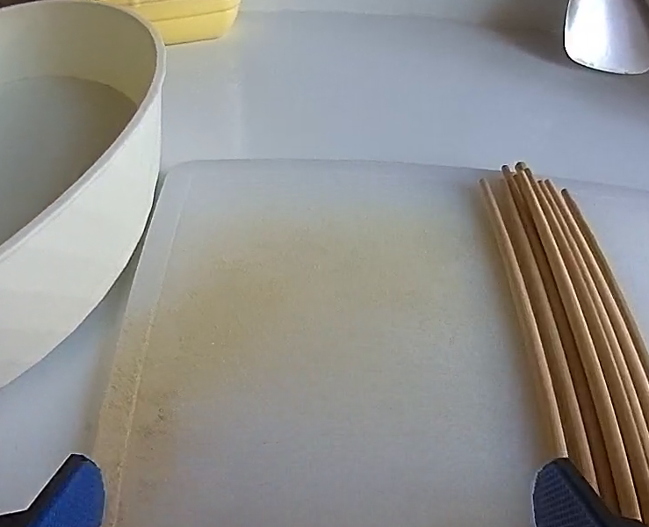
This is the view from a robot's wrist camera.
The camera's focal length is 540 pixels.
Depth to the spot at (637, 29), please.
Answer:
Approximately 38.7 centimeters.
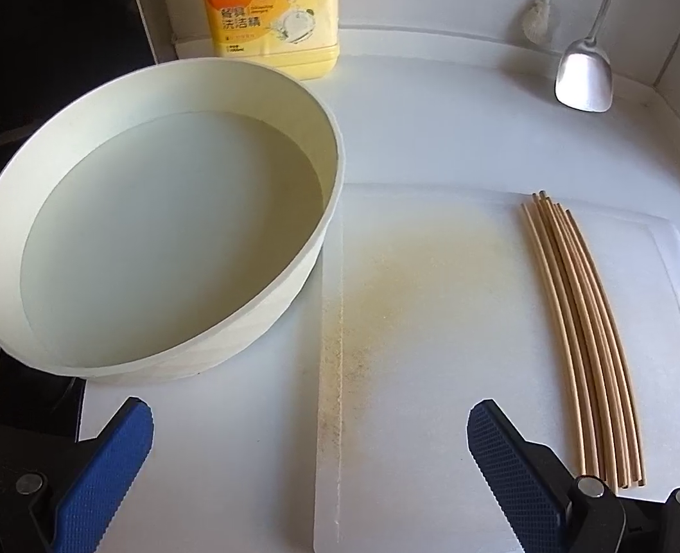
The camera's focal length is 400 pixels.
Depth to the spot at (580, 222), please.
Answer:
Approximately 30.8 centimeters.
